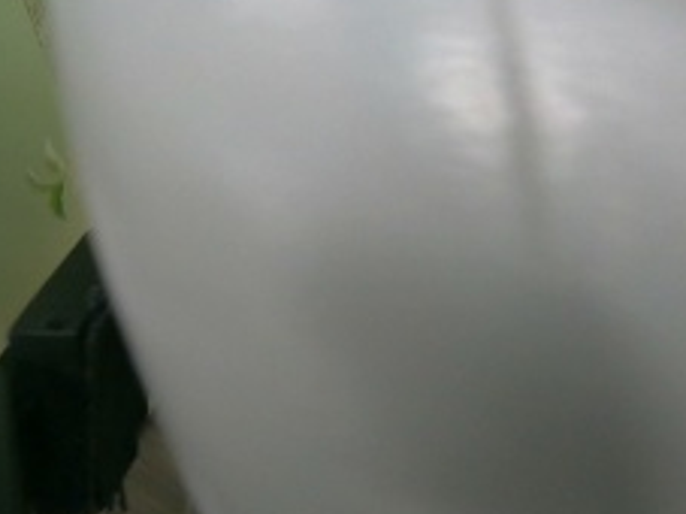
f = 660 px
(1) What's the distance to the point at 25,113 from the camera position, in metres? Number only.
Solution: 0.107
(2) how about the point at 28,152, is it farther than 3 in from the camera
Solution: Yes.
